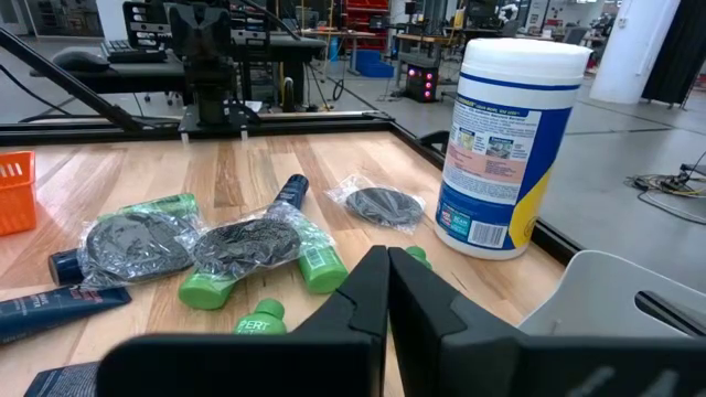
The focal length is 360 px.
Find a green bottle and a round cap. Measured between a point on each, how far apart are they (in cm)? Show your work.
Green bottle: at (263, 323), depth ~ 25.4 cm
Round cap: at (523, 56), depth ~ 29.1 cm
Difference in the image plane ~ 29.0 cm
Depth difference = 29.1 - 25.4 = 3.7 cm
Distance = sqrt(difference in the image plane**2 + depth difference**2) = sqrt(29.0**2 + 3.7**2) = 29.2 cm
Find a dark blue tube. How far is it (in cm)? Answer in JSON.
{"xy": [33, 313], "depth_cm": 26.1}
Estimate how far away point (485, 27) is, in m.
4.862
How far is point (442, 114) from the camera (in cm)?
440.8
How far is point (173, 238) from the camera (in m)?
0.348
